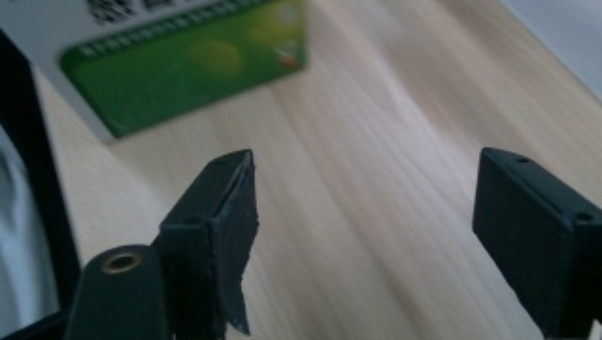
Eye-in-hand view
The distance from the camera to the spot at pixel 265,301 comes out to 13.0 cm.
Measured point to point, the box located at 167,27 and the spot at pixel 518,118 are 13.5 cm apart.
When the spot at pixel 516,225 and the box located at 167,27 are compared by camera distance, the farther is the box located at 167,27.
The photo places the spot at pixel 0,101 at a depth of 24.5 cm.
